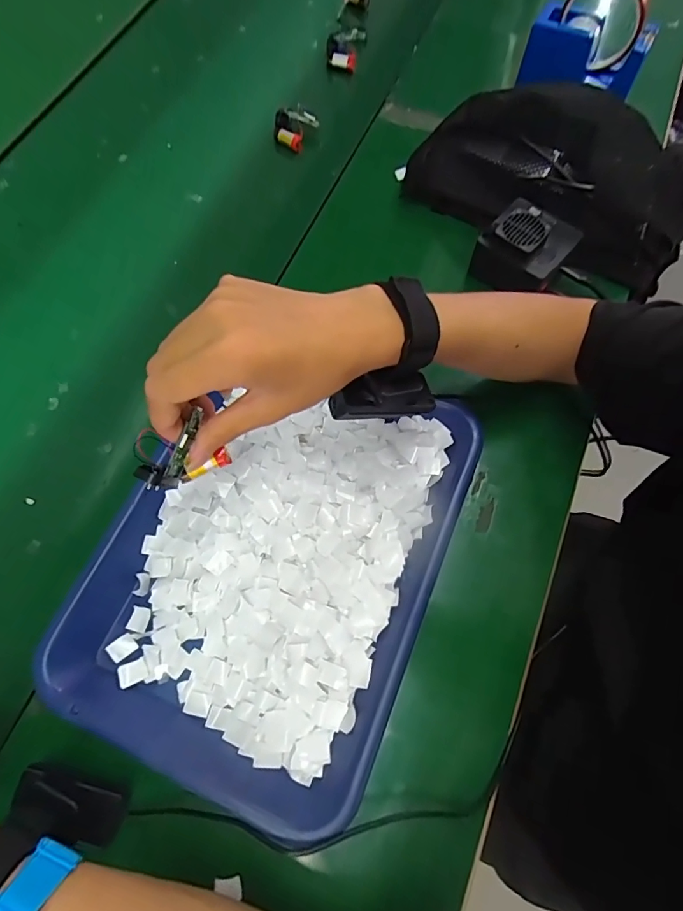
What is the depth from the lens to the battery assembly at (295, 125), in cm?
55.9
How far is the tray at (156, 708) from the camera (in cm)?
36.3
